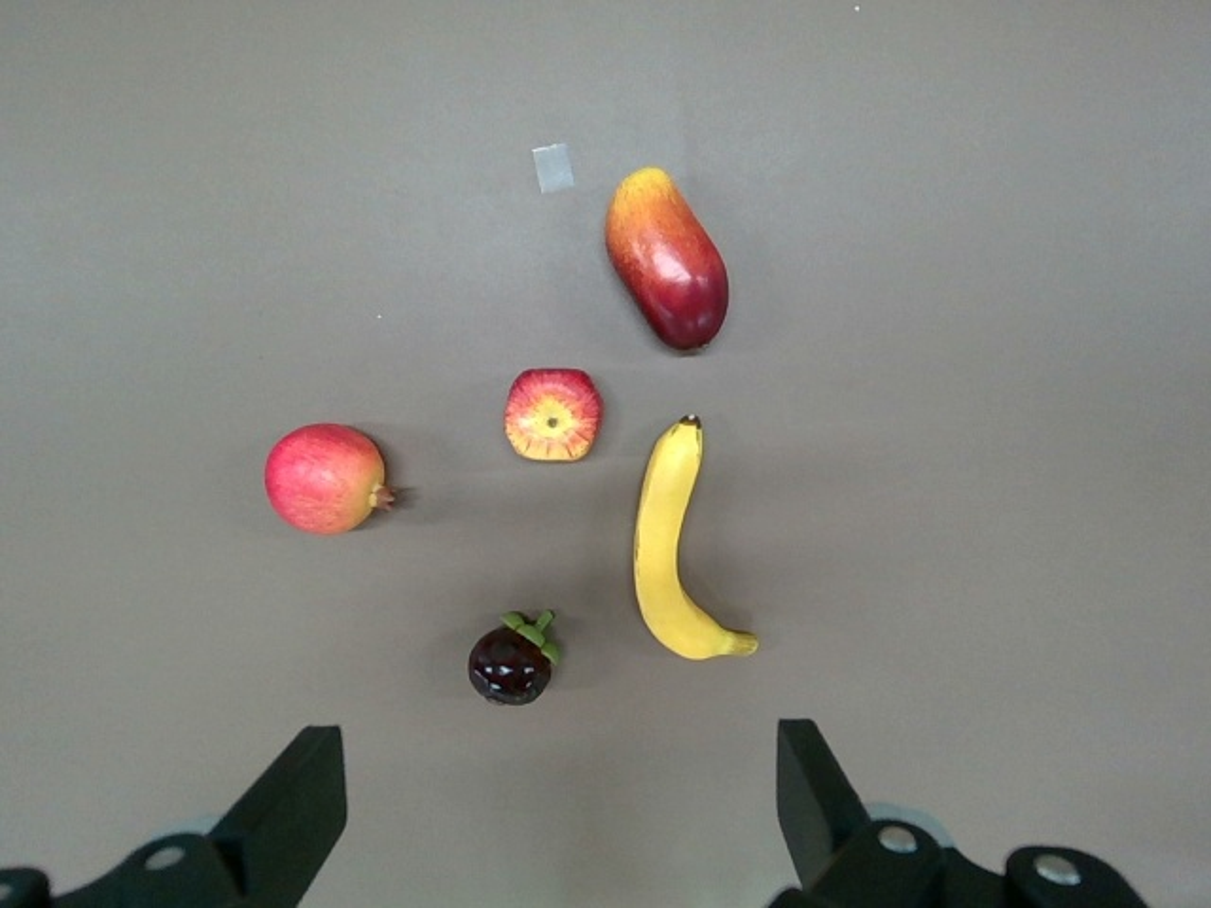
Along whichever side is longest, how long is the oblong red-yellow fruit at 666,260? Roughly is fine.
117 mm.
